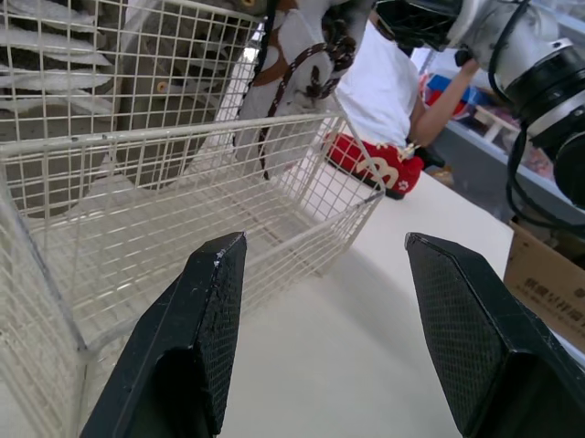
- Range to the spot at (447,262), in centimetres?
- 7.7 centimetres.
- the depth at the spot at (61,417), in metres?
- 0.161 metres.
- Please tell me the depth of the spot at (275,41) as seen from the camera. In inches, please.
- 9.6 inches.
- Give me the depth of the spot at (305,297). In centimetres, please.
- 32.9 centimetres.
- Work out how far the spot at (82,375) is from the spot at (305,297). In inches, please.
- 8.9 inches.
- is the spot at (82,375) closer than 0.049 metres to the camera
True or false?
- False.
